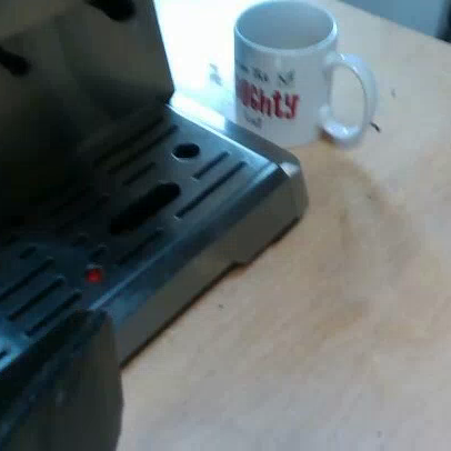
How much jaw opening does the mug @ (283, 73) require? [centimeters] 11
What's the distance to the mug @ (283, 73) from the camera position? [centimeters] 50
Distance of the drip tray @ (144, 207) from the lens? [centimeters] 42
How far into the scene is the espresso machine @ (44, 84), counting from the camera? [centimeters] 41
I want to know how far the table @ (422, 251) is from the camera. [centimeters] 48
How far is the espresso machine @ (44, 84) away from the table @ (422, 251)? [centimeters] 27
